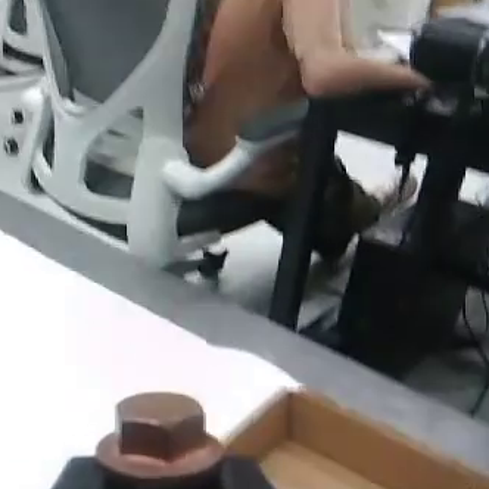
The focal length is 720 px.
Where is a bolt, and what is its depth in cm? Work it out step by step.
Pixel: (161, 426)
Edges: (117, 427), (203, 427)
Size in pixels = 203 − 117 = 86 px
Actual size ≈ 1.4 cm
Depth = focal length × actual size / size in pixels = 720 × 1.4 / 86 = 11.7 cm
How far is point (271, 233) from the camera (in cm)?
222.5
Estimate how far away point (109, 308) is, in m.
0.617
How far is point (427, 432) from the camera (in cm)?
51.0
